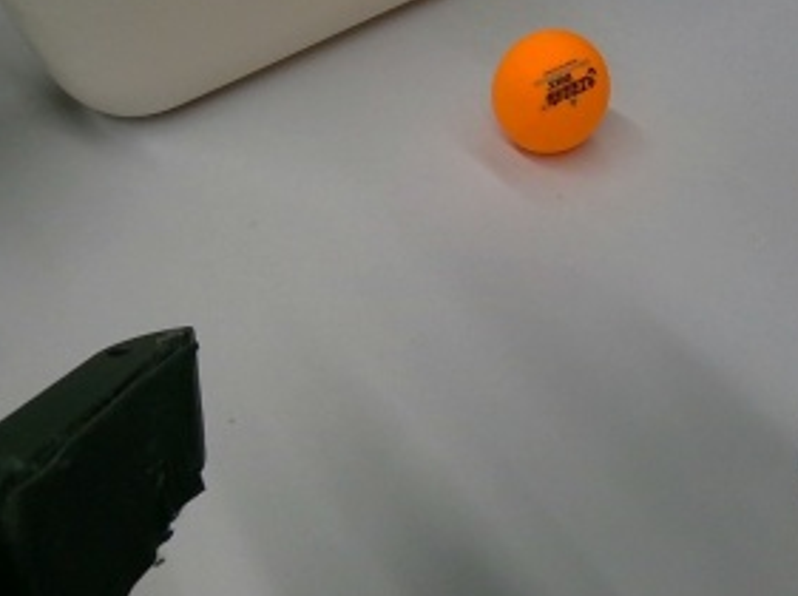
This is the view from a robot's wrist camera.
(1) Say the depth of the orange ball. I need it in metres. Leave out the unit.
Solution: 0.195
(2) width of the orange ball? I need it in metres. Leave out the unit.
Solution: 0.038
